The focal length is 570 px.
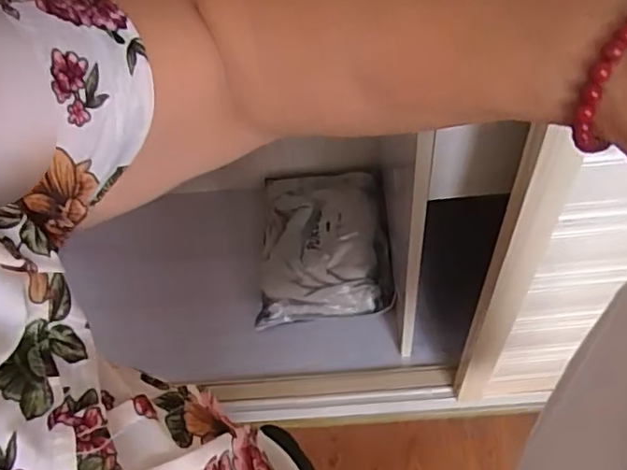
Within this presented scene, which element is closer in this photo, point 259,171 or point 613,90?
point 613,90

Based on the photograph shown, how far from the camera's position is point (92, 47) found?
20.7 centimetres

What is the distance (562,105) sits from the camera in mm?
180

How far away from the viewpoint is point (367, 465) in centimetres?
115.5

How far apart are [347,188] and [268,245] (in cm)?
23.6

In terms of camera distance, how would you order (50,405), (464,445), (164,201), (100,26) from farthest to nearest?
(164,201) → (464,445) → (100,26) → (50,405)

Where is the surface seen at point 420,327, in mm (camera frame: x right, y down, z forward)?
(235, 204, 1249)

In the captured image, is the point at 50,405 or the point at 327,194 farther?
the point at 327,194

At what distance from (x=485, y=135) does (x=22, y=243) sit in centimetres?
66.3

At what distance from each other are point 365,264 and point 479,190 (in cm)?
48.4

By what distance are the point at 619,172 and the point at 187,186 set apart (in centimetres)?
120.9

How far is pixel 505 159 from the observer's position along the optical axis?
0.783m

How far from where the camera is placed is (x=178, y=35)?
0.238m

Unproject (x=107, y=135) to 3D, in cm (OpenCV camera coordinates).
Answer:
(-7.5, -3.6, 21.2)

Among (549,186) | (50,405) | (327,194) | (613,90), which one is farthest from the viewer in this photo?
(327,194)

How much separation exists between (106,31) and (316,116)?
9.4cm

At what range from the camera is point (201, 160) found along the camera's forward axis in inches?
11.08

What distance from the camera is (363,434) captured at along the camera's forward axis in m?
1.198

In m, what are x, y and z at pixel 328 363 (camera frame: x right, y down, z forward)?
(0.034, 0.287, 1.271)

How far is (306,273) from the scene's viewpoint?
1.252 m

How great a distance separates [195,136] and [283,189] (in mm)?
1172

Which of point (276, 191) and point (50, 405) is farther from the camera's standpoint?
point (276, 191)

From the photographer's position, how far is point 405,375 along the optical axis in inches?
46.13
